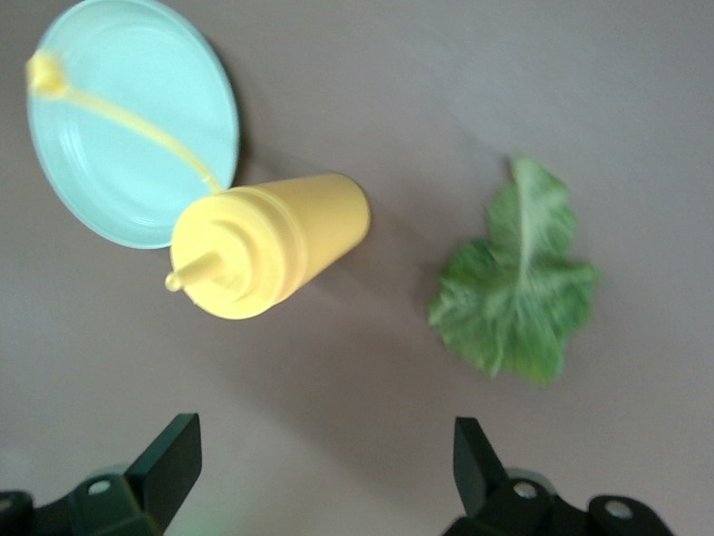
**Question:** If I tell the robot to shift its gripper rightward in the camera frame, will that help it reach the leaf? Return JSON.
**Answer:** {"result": "yes"}

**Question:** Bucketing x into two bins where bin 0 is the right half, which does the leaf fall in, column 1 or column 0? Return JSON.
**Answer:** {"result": "column 0"}

